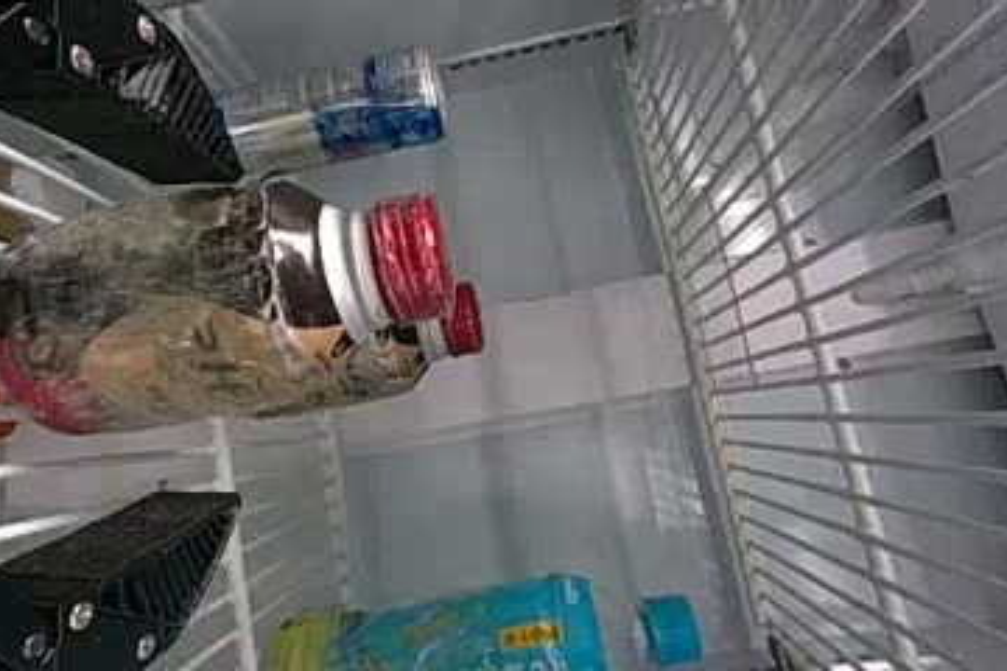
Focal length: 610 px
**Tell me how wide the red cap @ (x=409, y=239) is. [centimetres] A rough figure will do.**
2

